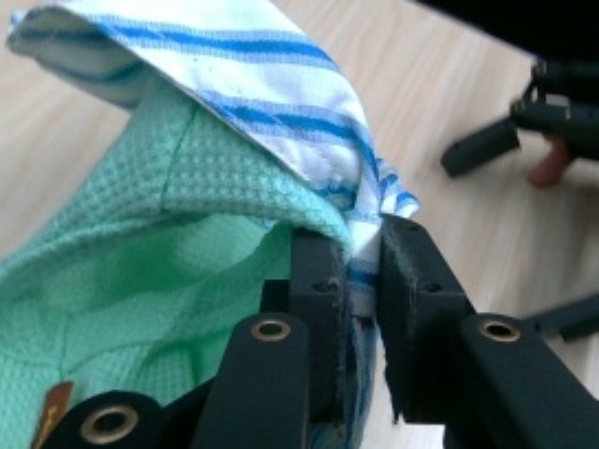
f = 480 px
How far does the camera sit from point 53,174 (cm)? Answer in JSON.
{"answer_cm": 22.6}
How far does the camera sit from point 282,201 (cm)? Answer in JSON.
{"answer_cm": 9.6}
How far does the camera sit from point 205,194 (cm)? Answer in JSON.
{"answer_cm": 9.7}
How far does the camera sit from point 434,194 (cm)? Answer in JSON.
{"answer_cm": 26.0}
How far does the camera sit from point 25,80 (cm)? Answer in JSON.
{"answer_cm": 25.3}
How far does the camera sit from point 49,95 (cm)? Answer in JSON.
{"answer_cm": 25.1}
